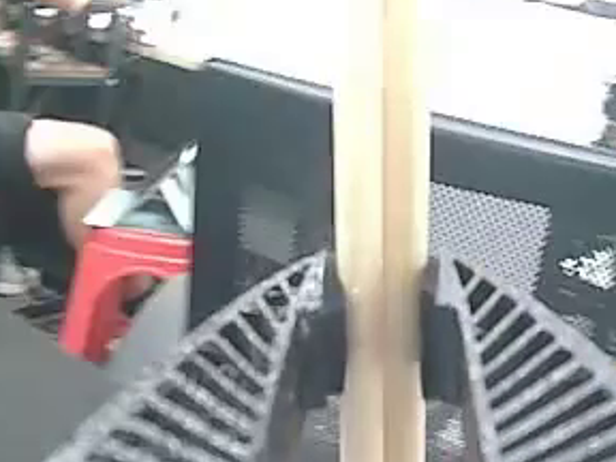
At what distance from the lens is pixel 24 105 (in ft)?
7.128

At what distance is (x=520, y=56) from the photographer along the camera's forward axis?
2.390 m

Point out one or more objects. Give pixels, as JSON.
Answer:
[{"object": "held chopsticks", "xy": [381, 37]}]

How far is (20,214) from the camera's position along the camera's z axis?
7.036 ft

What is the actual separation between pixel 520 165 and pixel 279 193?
5.58 inches

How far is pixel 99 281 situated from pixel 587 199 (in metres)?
1.505

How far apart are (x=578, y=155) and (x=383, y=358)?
345mm

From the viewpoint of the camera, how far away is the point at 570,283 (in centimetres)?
50.9

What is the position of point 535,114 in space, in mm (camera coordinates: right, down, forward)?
(563, -285, 2356)

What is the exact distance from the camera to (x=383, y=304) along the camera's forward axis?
0.125 metres

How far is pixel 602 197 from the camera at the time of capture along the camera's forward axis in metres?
0.462

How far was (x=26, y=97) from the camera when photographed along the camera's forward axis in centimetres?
218.1

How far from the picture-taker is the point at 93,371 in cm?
64.8

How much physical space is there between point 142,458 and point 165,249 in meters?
1.777

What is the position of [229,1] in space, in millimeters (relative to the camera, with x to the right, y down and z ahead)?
(-236, -684, 2893)
